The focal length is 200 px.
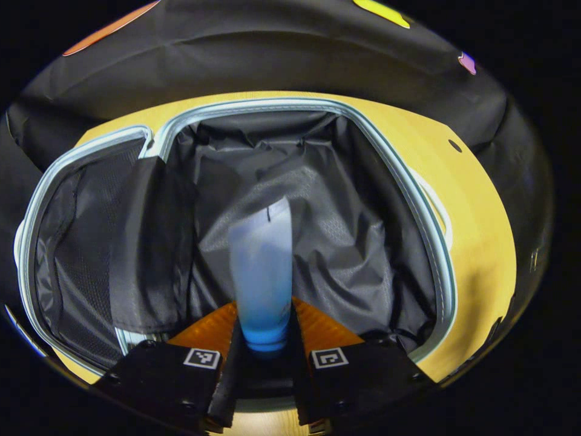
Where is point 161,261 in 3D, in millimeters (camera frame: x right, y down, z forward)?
(-90, 35, 111)

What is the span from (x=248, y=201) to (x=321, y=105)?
0.530 feet

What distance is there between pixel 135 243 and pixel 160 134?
0.12 m

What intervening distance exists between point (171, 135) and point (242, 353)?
0.702ft

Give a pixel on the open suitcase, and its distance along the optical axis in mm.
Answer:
[429,224], 134 mm

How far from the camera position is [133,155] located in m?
0.16

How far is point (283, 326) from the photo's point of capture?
0.10 meters

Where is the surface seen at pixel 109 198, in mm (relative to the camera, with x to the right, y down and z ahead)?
(-194, -26, 140)

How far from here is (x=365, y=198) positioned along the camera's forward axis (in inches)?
8.03

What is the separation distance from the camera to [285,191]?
0.680 feet

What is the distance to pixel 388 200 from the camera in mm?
176

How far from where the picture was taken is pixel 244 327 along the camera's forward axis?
0.313ft

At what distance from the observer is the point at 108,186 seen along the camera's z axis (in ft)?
0.48

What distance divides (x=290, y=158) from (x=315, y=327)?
7.96 inches

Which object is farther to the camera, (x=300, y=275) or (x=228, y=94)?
(x=228, y=94)

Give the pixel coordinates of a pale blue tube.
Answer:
(262,266)

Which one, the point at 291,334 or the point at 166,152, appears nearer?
the point at 291,334

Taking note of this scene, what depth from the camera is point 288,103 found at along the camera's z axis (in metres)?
0.19

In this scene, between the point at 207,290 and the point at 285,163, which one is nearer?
the point at 207,290
